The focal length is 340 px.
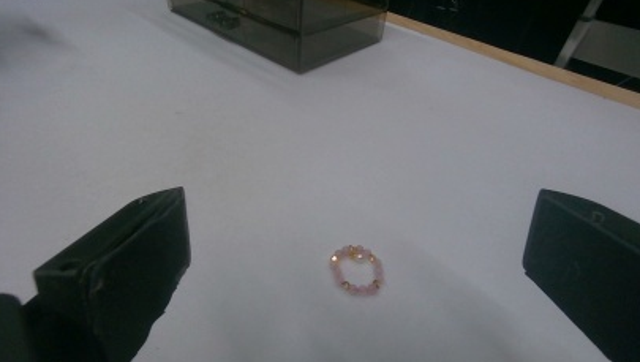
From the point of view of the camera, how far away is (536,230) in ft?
0.258

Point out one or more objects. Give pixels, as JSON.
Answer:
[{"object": "small pink bead ring", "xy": [354, 269]}]

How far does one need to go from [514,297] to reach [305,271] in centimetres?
10.0

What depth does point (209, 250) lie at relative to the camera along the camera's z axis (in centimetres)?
17.3

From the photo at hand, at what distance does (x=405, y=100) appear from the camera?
0.296 meters

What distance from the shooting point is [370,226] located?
0.624ft

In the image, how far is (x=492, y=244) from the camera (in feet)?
0.609

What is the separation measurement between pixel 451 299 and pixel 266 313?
8.5cm

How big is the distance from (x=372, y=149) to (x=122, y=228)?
0.636ft

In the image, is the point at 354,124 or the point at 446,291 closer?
the point at 446,291

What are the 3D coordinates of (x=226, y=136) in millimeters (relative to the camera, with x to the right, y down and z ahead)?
(-66, -31, 244)

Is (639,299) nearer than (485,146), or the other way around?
(639,299)

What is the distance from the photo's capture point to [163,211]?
75 mm

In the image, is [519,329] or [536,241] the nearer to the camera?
[536,241]

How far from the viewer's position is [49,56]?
321 mm

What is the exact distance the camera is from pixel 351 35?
1.136ft

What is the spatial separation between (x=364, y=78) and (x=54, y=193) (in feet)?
0.830

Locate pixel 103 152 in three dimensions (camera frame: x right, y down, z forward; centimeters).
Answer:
(-14.2, -1.9, 22.4)
